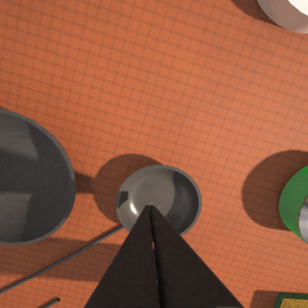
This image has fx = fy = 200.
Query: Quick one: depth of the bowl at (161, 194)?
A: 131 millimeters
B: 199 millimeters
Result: B
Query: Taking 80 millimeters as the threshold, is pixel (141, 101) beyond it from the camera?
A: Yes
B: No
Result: A
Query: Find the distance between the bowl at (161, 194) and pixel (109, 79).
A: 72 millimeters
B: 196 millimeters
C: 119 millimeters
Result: C
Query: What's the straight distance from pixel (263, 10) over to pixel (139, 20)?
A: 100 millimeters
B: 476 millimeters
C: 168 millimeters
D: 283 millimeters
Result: A
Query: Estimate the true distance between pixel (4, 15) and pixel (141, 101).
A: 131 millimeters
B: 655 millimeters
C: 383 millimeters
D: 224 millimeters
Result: A
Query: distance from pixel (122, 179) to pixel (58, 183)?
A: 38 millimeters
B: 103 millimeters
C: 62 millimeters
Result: C
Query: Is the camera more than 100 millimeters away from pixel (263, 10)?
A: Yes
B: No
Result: A
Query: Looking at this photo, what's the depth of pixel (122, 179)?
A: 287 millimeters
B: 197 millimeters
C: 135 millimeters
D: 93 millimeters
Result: B
